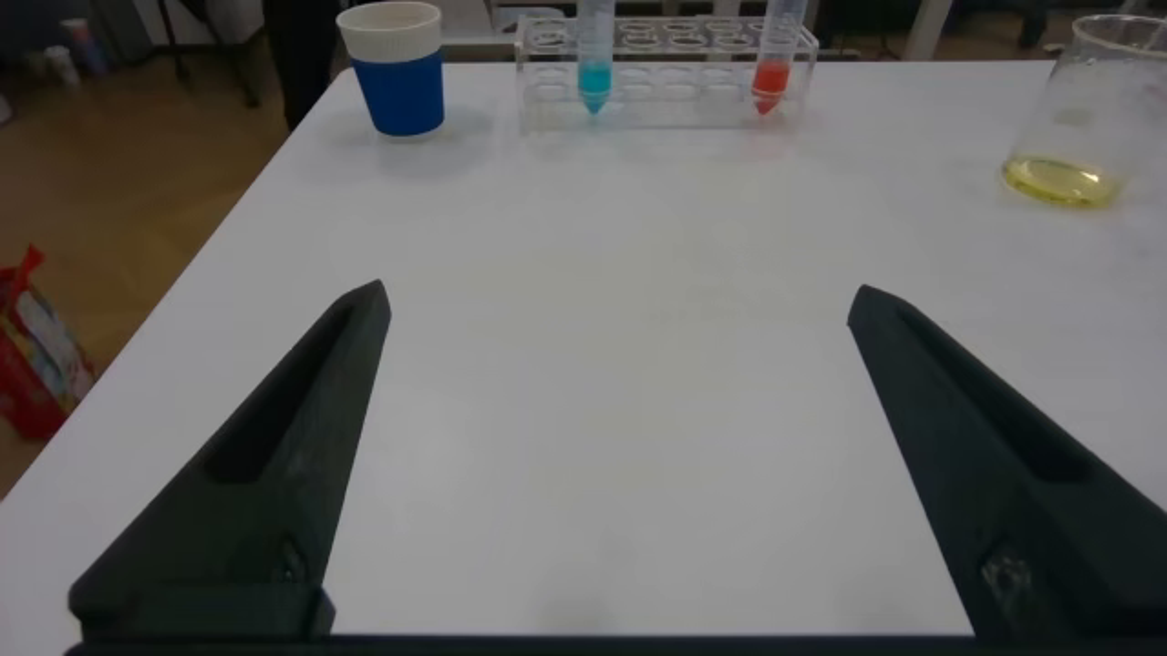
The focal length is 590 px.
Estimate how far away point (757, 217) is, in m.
0.404
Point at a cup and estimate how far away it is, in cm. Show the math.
Pixel: (407, 101)
Endpoints: (354, 70), (440, 67)
Size in pixels = √((440 - 354)² + (70 - 67)²) = 86 px
Actual size ≈ 6.5 cm
Depth = focal length × actual size / size in pixels = 590 × 6.5 / 86 = 44.6 cm
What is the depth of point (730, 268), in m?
0.364
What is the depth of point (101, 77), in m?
2.534
